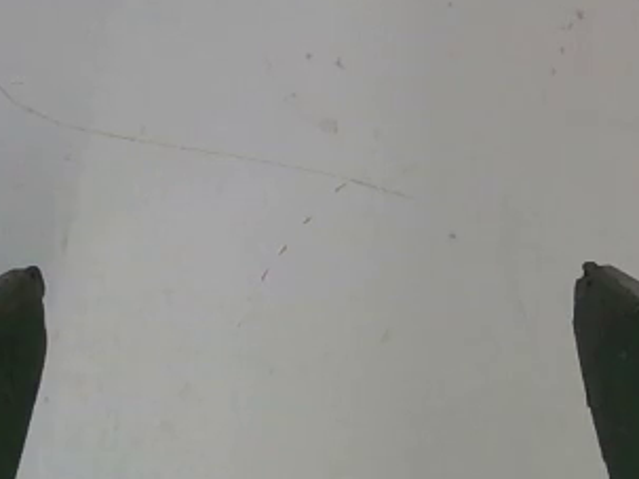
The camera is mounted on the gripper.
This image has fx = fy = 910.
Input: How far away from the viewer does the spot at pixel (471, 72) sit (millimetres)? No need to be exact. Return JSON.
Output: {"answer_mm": 370}
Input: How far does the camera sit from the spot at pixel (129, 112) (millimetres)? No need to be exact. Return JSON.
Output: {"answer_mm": 295}
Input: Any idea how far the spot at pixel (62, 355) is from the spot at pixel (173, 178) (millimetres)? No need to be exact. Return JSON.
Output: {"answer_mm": 68}
